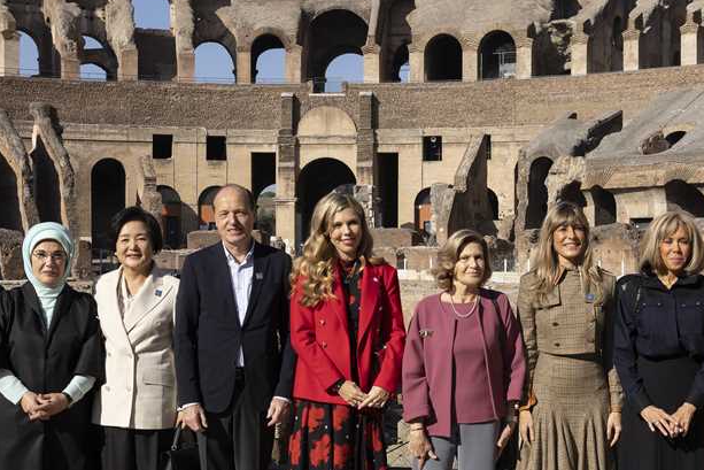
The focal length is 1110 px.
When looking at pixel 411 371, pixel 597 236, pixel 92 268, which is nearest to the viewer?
pixel 411 371

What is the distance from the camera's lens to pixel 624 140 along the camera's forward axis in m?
30.4

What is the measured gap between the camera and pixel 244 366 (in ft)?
17.0

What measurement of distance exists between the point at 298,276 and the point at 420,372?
0.72 m

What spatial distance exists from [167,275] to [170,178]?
33.1 metres

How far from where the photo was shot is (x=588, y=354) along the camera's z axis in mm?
5092

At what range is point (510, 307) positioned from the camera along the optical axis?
201 inches

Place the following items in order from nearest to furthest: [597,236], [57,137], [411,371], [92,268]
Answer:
[411,371] < [597,236] < [92,268] < [57,137]

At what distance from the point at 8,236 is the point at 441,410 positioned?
2217 cm

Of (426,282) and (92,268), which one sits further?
(92,268)

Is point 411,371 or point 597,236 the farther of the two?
point 597,236

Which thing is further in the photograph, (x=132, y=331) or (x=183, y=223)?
(x=183, y=223)

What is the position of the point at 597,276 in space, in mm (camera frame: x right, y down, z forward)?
(1162, 195, 5210)

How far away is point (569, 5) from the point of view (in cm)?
4288

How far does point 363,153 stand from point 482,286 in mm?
32551

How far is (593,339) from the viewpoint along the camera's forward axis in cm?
509

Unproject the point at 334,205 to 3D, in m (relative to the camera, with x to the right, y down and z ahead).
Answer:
(-0.08, -0.14, 5.16)

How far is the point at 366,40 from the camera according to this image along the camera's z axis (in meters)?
42.0

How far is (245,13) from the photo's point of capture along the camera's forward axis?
1689 inches

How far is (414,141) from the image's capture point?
38.2m

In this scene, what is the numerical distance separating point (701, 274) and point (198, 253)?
2.39 metres

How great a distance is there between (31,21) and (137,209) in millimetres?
41133

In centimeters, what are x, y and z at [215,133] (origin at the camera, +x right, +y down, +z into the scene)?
(-474, -353, 3884)
